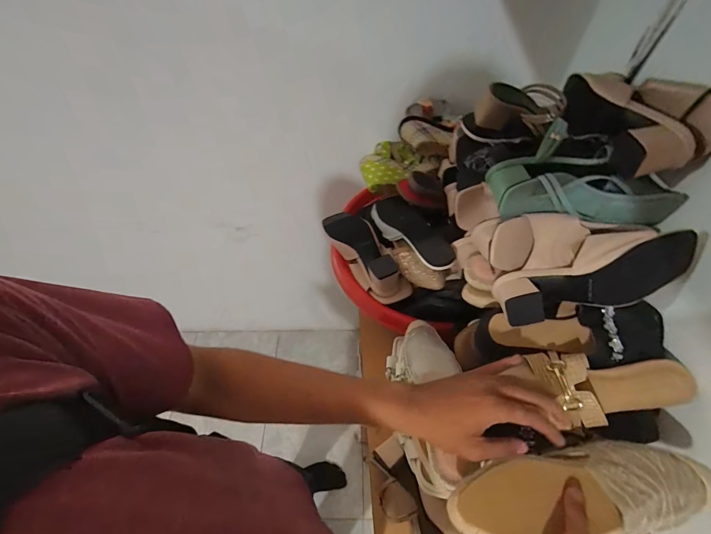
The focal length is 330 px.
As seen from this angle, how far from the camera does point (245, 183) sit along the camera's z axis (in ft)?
2.838

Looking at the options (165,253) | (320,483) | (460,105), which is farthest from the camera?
(320,483)

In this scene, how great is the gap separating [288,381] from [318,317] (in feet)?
3.370

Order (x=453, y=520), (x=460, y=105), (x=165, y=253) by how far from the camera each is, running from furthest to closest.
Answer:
(x=165, y=253) → (x=460, y=105) → (x=453, y=520)

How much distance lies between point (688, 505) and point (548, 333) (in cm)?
21.9

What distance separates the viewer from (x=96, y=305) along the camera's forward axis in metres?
0.298

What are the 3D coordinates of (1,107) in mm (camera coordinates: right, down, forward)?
(-391, -175, 364)

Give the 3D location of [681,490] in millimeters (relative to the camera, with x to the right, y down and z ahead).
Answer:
(350, 240, 355)

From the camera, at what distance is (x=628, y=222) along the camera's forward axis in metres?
0.469

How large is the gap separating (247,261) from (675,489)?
1.083 m

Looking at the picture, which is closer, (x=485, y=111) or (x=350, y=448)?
(x=485, y=111)

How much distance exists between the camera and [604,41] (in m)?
0.601

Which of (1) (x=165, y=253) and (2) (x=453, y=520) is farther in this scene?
(1) (x=165, y=253)

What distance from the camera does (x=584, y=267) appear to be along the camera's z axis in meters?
0.434

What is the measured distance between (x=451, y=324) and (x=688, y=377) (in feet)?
1.028

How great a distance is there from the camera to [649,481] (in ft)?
1.136

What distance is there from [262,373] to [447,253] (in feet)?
1.281

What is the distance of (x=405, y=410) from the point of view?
35.5 cm

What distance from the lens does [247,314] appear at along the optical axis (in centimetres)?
130.1

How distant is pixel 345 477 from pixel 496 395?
106.8 cm

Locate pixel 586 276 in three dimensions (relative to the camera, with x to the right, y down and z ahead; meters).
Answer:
(0.304, 0.012, 0.436)

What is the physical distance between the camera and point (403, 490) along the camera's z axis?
0.553 metres

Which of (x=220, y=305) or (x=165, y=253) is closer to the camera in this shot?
(x=165, y=253)
